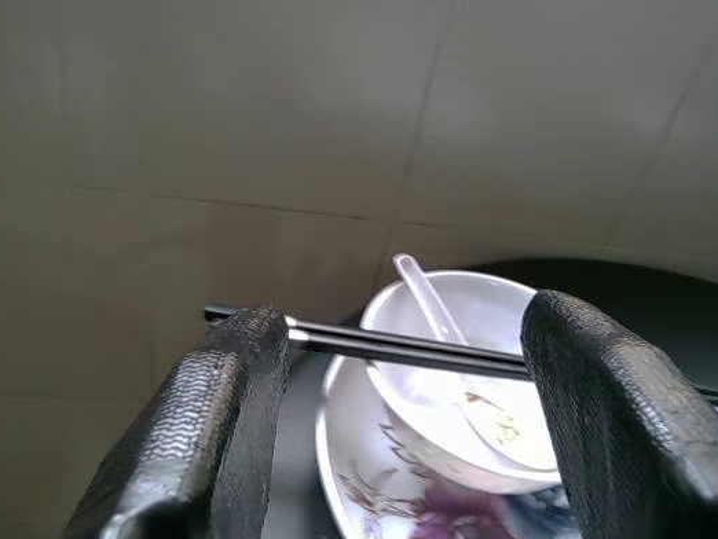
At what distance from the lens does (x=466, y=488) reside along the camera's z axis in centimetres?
26.2

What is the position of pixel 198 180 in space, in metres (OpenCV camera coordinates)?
(-0.115, -0.064, 0.400)

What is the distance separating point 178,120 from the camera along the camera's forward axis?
373mm

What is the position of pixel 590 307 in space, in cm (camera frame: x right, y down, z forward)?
(3.8, 0.6, 9.1)

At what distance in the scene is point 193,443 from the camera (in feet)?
0.20

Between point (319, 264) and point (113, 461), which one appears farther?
point (319, 264)

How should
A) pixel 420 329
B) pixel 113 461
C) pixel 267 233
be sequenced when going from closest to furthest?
pixel 113 461, pixel 420 329, pixel 267 233

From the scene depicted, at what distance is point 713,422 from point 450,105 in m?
0.36

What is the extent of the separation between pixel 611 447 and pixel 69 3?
0.37 meters

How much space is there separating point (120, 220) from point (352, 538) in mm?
301

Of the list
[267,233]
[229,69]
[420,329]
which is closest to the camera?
[420,329]

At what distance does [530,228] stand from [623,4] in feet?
0.56

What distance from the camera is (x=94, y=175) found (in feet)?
1.27

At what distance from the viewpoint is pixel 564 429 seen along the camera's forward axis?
0.09 m

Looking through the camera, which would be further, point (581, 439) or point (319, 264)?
point (319, 264)

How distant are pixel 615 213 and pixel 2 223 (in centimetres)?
47.5

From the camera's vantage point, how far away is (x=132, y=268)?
1.425ft

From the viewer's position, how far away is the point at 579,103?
0.40 meters

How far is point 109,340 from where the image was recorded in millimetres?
472

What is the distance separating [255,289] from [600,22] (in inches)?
12.57

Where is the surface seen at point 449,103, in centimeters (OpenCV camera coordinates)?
(6.3, -11.6, 39.2)

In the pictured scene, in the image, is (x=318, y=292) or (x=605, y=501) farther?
(x=318, y=292)

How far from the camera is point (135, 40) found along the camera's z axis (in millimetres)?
342
